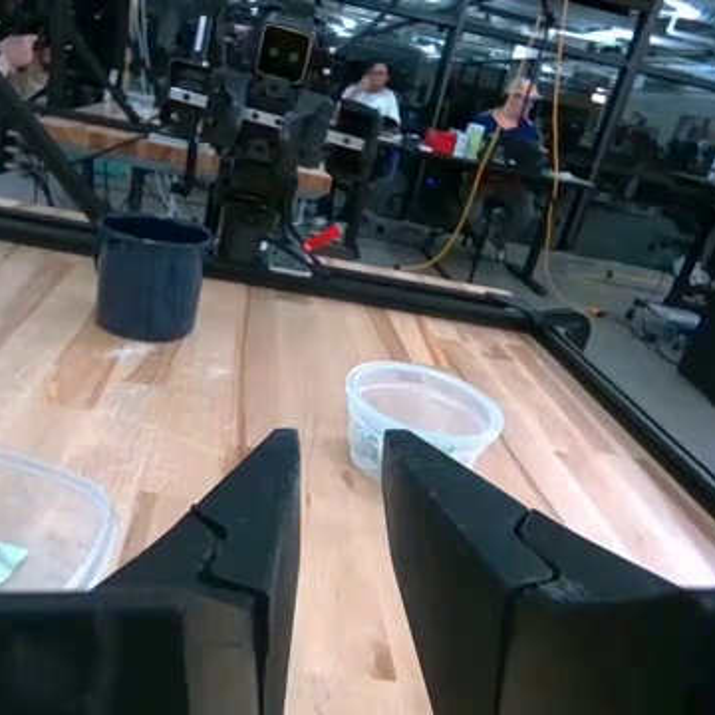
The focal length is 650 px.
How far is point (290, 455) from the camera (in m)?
0.096
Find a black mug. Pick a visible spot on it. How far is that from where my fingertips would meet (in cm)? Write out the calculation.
Where the fingertips would meet: at (357, 465), depth: about 10.9 cm
Black mug: at (149, 257), depth: about 51.6 cm
Ahead = object depth - fingertip depth = 51.6 - 10.9 = 40.7 cm
Right of the fingertips: about -12.5 cm
Down from the fingertips: about -9.6 cm
Straight-line distance = sqrt(ahead^2 + right^2 + down^2) = sqrt(40.7^2 + (-12.5)^2 + (-9.6)^2) = 43.6 cm
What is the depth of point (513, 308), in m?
0.797
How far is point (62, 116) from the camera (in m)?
1.670
